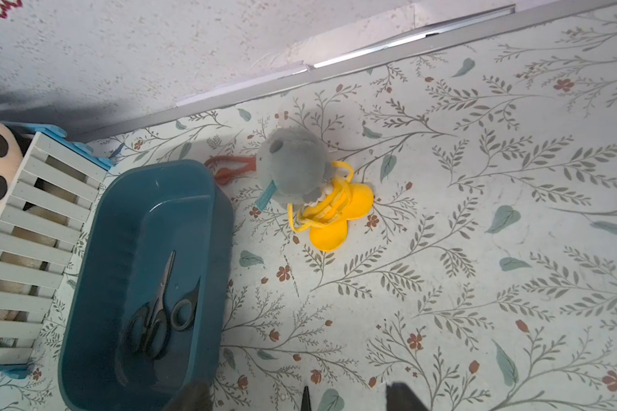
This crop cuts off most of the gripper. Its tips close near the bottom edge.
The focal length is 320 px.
Looking down the gripper's axis, the fingertips are behind the box at x=89, y=336 by 0.201 metres.
